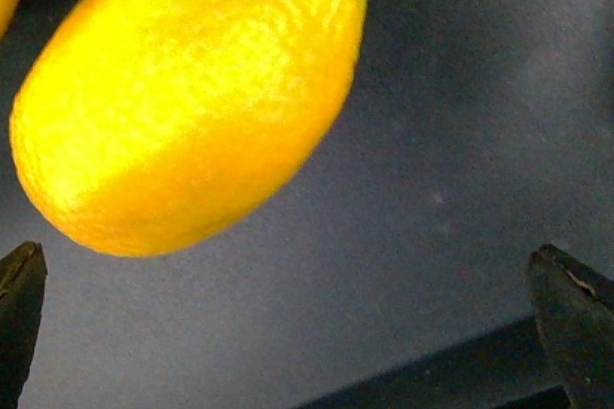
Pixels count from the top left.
Looking at the image, is the lemon @ column 189, row 85 situated on the gripper's left or right?
left

How far should the fingers shift up or down, in the wrist frame, to be in line with the lemon @ column 189, row 85, in inches? Use signs: + is down.
-1.2

